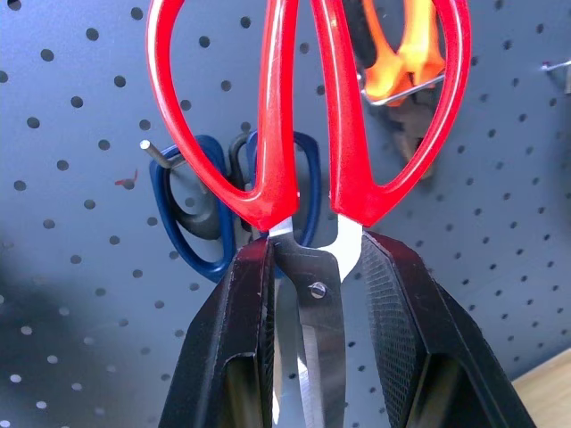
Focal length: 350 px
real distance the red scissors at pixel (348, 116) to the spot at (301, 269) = 44 mm
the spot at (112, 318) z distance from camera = 239 mm
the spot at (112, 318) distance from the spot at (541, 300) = 352 mm
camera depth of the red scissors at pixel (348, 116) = 93 mm
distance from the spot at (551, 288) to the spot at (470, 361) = 322 mm
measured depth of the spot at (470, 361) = 60 mm
